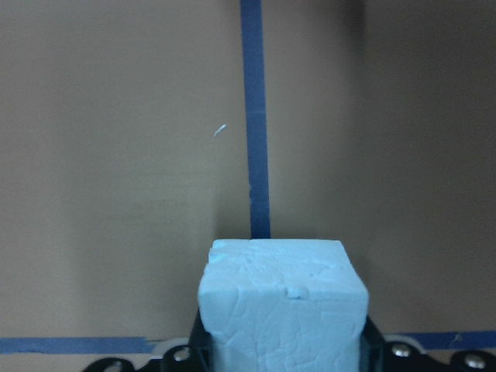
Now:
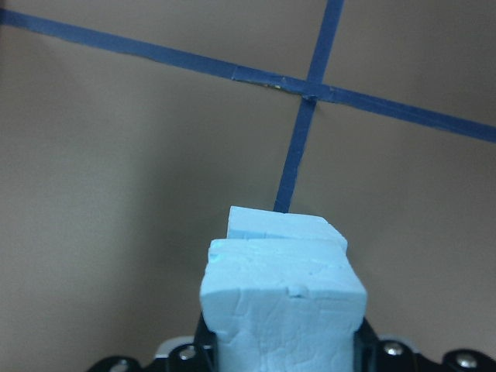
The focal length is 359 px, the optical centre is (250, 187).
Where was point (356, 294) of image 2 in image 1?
moved
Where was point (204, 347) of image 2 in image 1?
on the gripper
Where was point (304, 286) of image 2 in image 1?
moved
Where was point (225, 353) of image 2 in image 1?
moved
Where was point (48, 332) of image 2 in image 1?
[477, 258]
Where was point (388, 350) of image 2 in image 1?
on the gripper
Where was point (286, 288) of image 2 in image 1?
moved
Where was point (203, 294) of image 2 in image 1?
moved
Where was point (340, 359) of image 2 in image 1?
moved
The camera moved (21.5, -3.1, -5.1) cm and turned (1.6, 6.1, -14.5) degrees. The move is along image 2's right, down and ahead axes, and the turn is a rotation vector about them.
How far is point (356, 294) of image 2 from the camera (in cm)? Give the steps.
Same point in image 1: it moved, so can't triangulate
Estimated depth ≈ 13.0 cm
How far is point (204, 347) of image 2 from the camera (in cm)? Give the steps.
Same point in image 1: it moves with the camera, so can't triangulate
Estimated depth ≈ 12.0 cm
